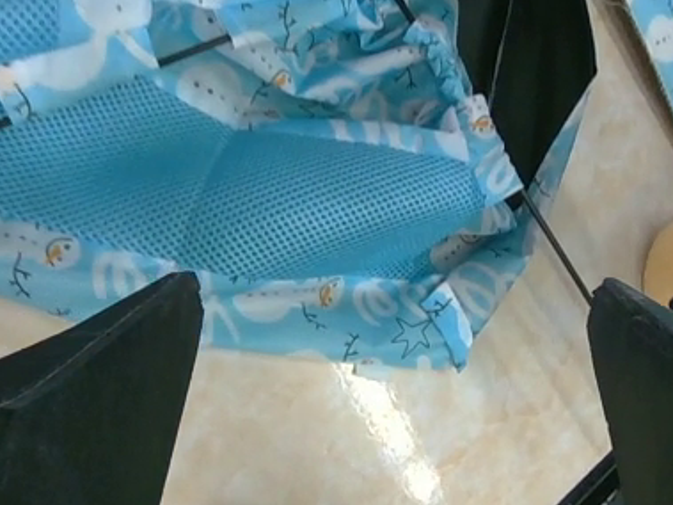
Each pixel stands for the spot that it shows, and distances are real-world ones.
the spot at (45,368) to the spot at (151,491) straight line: 0.041 m
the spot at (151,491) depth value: 0.128 m
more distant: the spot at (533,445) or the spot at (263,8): The spot at (533,445)
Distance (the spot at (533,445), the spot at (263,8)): 0.292 m
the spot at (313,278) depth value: 0.358 m
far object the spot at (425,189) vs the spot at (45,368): The spot at (425,189)
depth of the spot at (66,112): 0.298 m
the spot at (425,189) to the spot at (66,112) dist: 0.170 m
